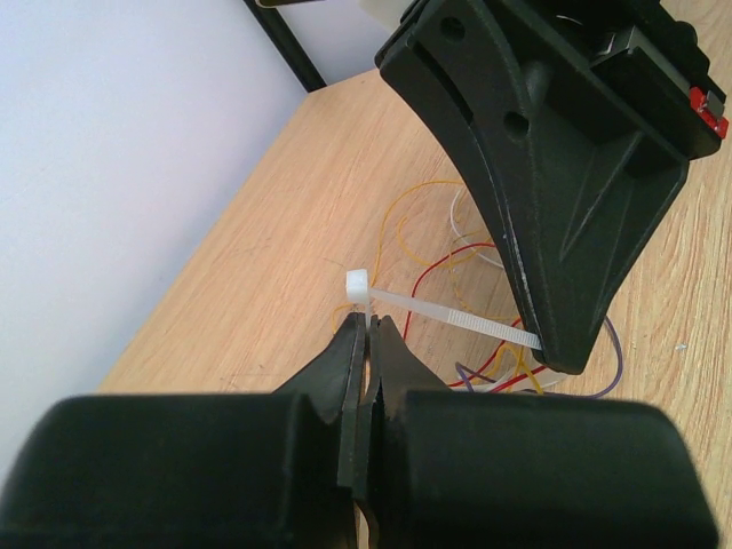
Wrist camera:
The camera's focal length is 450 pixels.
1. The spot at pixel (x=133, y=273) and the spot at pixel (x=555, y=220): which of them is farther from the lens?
the spot at pixel (x=133, y=273)
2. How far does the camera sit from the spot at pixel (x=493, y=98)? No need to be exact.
13 cm
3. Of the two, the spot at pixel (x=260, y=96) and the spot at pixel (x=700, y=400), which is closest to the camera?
the spot at pixel (x=700, y=400)
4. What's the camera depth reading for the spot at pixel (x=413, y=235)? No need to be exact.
41 cm
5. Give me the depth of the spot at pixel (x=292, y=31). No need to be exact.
81 cm
